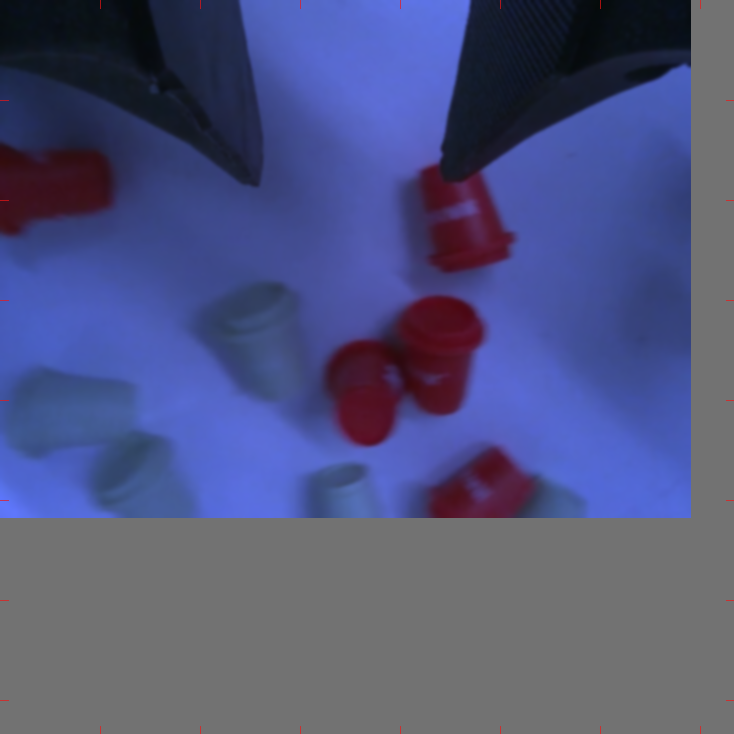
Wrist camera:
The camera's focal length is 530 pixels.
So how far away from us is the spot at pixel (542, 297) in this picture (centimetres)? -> 23.8
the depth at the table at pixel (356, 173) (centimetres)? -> 22.4
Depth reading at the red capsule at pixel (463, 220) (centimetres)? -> 19.9
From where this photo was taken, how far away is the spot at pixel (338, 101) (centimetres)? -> 21.6
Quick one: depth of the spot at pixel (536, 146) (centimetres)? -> 22.2
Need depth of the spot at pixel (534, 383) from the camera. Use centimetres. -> 24.7
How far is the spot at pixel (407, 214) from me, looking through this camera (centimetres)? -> 22.8
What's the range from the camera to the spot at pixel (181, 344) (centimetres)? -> 24.0
